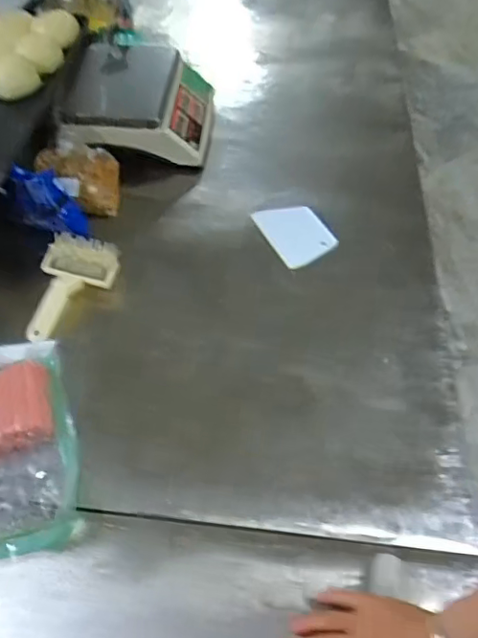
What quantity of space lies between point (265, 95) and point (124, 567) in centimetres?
106.7

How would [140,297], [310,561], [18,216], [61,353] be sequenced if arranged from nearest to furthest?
[310,561] → [61,353] → [140,297] → [18,216]

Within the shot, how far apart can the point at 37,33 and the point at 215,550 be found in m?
1.035

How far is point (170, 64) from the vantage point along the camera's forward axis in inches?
46.34

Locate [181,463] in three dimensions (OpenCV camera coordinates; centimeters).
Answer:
(-7.2, 18.1, 64.4)

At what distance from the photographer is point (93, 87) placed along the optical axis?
1.125 meters

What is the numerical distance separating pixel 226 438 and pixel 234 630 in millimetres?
228

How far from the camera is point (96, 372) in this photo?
29.80 inches

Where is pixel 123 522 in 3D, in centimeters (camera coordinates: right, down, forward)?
(-13.8, 24.3, 59.8)

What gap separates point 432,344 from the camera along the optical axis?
2.648ft

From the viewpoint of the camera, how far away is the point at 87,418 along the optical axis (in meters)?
0.687

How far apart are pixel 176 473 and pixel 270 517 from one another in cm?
12.5

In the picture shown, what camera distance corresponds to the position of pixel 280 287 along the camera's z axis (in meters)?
0.881

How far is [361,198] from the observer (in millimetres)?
1024

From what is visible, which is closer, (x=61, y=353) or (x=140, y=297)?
(x=61, y=353)

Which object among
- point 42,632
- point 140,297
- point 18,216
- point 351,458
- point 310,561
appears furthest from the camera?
point 18,216

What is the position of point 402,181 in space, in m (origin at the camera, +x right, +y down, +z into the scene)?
(0.284, -0.234, 1.046)

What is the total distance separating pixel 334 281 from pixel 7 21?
84.6cm

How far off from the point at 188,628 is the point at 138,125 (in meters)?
0.871

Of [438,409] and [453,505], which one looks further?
[438,409]

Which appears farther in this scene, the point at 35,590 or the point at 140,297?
the point at 140,297

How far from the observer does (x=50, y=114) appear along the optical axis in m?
1.114

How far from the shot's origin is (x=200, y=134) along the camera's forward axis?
44.94 inches
